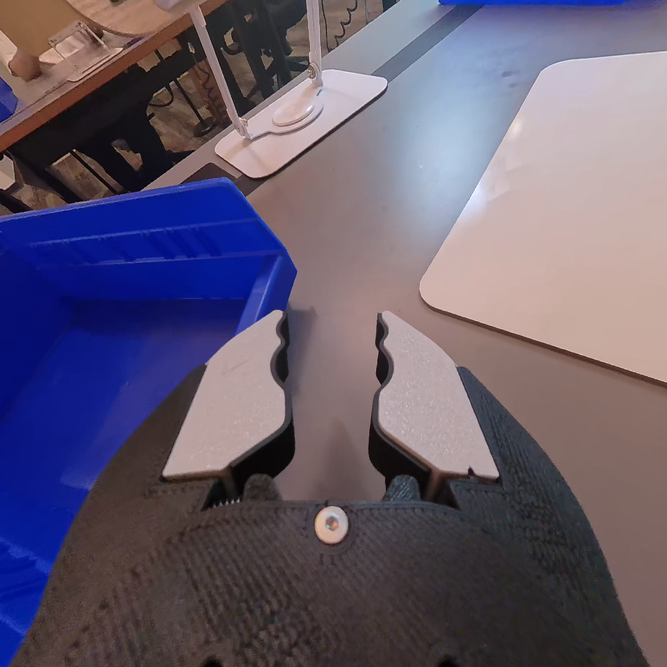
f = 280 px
For this image, determine the depth of the blue bin at pixel 119,324. Answer in a sentence.
It's roughly 0.286 metres from the lens.
In this picture, how far from the camera is the white whiteboard at pixel 563,223? Tell me briefly.
0.200 metres.
How distant is the blue bin at pixel 119,324 from the white whiteboard at pixel 563,223? Tell me briefly.
Around 0.398 metres.
depth from camera for the dark strip at pixel 411,54
Answer in a sentence.
That's 0.392 metres.
Say which is nearer to the lens: the spot at 348,175 or the spot at 538,395. Answer in a sentence.
That's the spot at 538,395.
Farther one, the spot at 75,384 or the spot at 517,296? Answer in a sentence.
It's the spot at 75,384.
If I'm looking through this camera, how far away is the spot at 569,420? Answer in a sentence.
It's 0.146 metres away.
